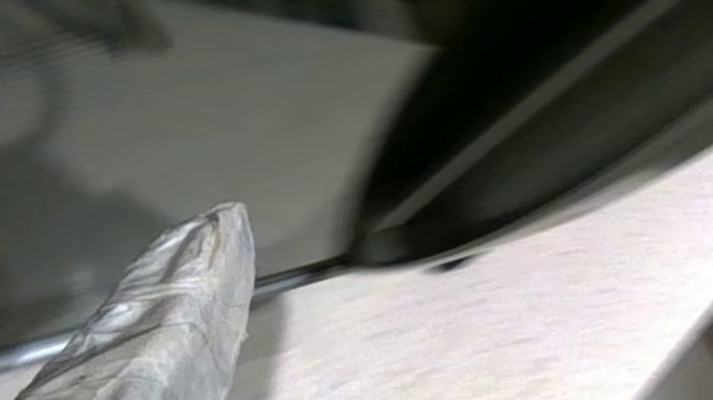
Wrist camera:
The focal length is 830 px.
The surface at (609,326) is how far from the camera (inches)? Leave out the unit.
14.9
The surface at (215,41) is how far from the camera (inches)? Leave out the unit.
12.9
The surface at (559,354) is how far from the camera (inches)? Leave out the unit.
14.0
